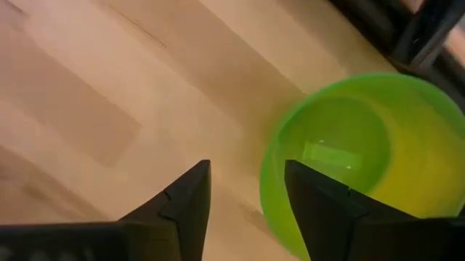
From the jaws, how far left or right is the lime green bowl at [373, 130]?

0.094 meters to the right

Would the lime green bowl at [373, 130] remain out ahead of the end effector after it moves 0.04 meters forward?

yes

